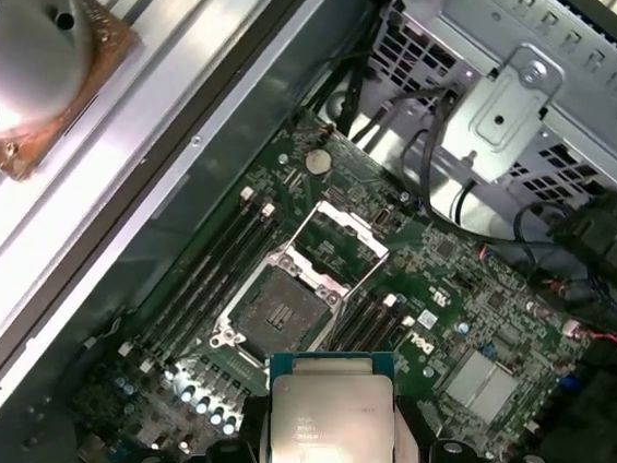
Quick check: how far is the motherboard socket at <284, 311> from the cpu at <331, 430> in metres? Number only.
0.192
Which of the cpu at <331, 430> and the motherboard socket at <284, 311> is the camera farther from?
motherboard socket
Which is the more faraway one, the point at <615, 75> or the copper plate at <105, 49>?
copper plate at <105, 49>
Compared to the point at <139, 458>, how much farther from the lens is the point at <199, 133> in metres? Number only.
0.092
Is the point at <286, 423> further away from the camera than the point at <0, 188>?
no
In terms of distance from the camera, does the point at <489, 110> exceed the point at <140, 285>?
no
